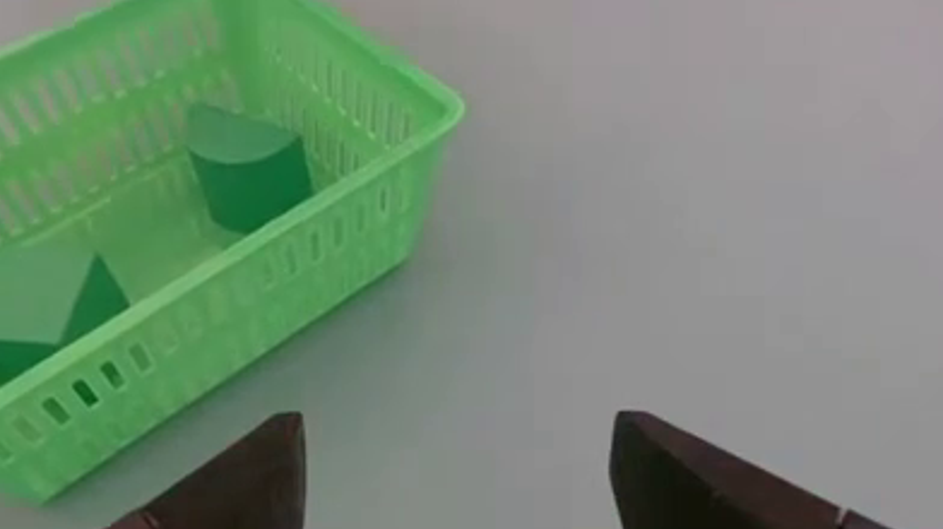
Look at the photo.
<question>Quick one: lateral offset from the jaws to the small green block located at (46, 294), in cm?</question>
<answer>That's 9 centimeters left.</answer>
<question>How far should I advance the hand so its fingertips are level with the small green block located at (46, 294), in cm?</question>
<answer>Roughly 9 centimeters ahead of the tips.</answer>
